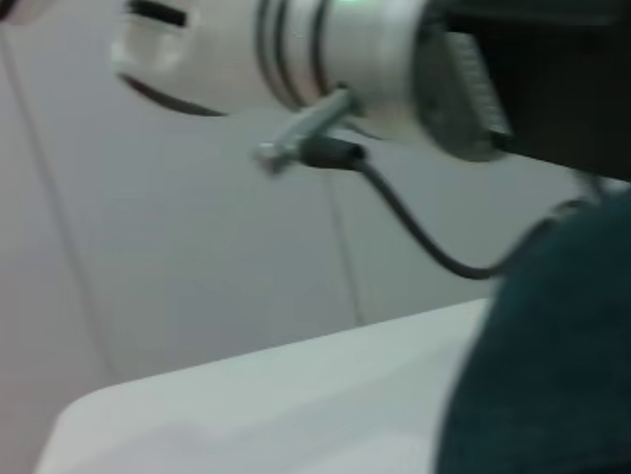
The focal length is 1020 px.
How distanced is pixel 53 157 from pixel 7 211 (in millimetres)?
92

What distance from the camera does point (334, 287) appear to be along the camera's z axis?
1276 mm

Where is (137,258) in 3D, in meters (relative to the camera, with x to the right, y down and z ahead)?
(-0.215, 0.027, 1.260)

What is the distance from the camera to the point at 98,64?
1152 mm

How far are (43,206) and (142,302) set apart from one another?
0.547 ft

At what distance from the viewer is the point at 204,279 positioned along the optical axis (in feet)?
4.177

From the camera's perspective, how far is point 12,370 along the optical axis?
1.339 m

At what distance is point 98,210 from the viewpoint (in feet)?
4.035

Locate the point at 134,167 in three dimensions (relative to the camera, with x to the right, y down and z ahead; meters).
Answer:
(-0.208, -0.079, 1.203)

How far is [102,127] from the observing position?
118.1cm

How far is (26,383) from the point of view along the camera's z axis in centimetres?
134.9

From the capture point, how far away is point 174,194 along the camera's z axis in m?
1.217

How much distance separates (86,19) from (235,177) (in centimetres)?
23.4

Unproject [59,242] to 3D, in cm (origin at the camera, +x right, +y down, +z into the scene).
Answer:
(-30.3, 0.7, 125.2)

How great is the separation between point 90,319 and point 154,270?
10.9 centimetres

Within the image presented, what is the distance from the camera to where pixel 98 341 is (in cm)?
131.7
